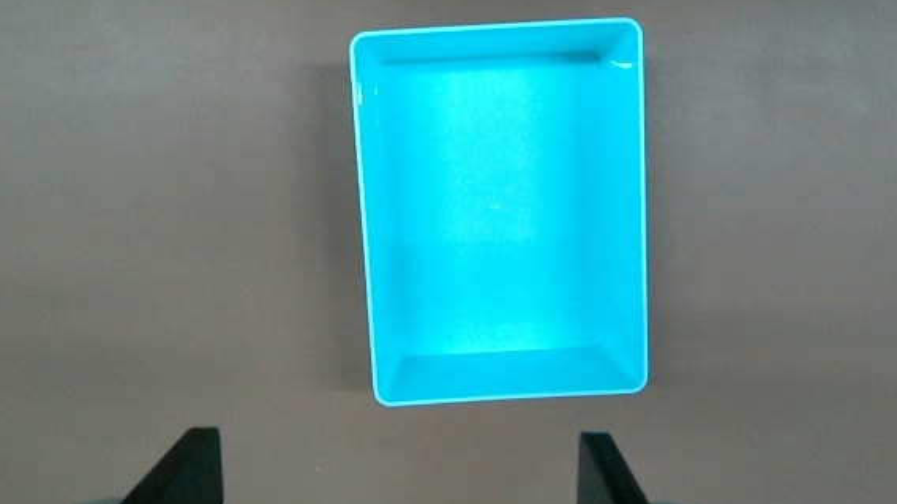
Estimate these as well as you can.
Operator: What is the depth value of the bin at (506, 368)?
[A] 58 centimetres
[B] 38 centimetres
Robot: [A] 58 centimetres
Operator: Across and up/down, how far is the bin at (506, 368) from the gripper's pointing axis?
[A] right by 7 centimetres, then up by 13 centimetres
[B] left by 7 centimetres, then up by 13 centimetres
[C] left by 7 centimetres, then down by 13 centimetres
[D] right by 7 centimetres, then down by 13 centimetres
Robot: [D] right by 7 centimetres, then down by 13 centimetres
